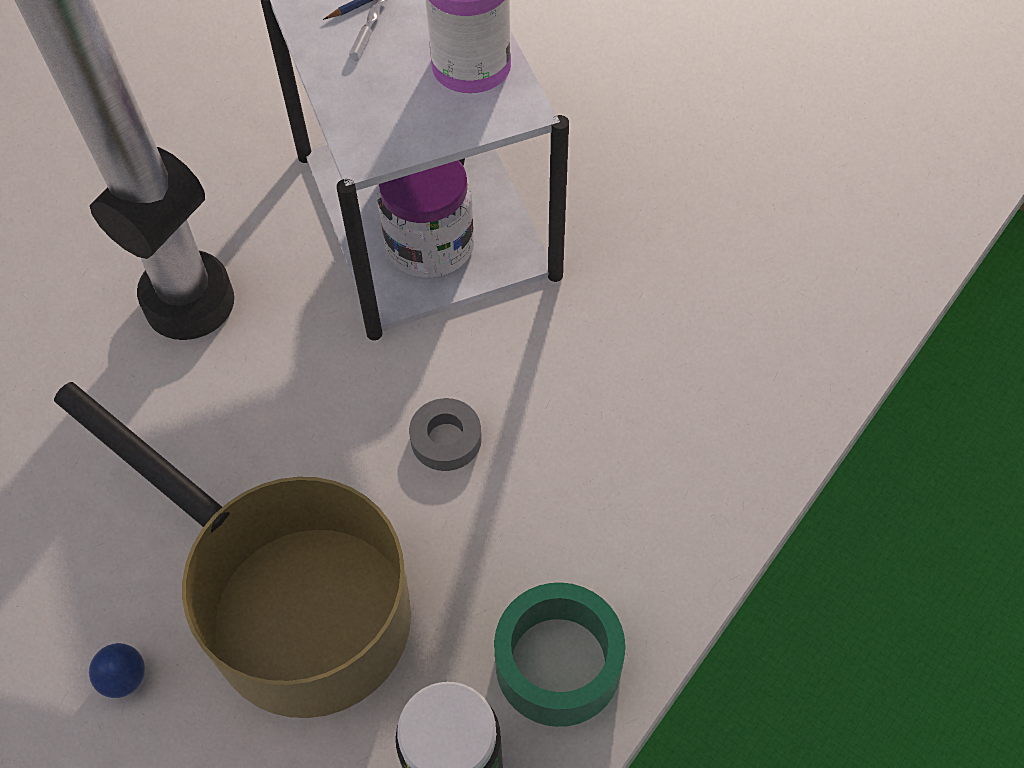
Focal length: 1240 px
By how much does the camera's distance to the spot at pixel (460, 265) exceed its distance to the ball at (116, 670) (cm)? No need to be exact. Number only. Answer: 23
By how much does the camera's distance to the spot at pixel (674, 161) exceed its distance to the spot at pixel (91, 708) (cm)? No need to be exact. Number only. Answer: 29
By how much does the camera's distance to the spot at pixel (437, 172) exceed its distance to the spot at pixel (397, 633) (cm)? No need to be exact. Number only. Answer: 17
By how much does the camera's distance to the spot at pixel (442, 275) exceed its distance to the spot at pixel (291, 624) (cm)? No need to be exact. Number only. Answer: 17
